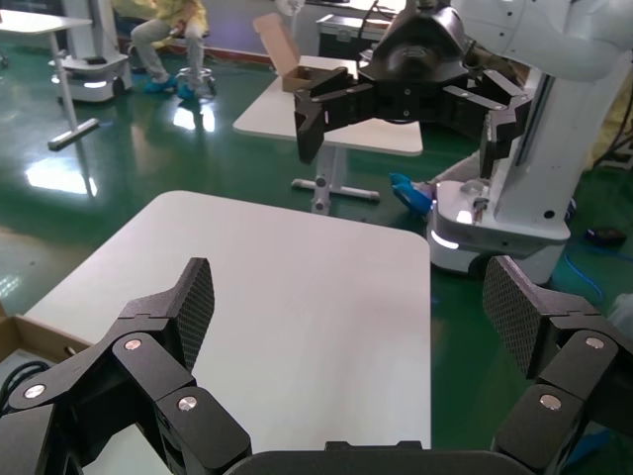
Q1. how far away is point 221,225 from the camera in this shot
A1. 88.6 centimeters.

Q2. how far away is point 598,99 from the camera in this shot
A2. 156.4 centimeters.

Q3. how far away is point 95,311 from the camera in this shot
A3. 65.8 centimeters.

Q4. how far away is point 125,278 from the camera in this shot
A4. 72.8 centimeters.

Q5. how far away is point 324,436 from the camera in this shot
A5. 50.9 centimeters.

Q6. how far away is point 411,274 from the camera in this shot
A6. 78.3 centimeters.

